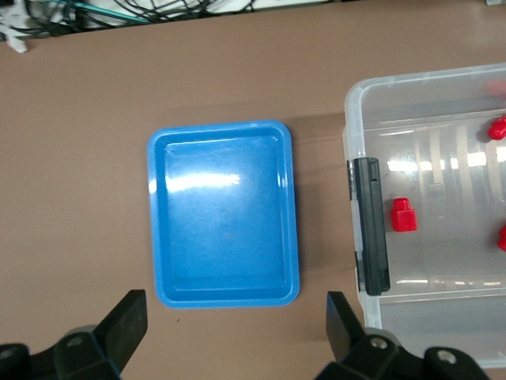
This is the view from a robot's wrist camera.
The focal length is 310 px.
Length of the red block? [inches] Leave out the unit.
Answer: 2.3
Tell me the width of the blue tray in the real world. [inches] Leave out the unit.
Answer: 10.5
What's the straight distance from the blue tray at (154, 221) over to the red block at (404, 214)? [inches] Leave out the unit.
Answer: 17.5
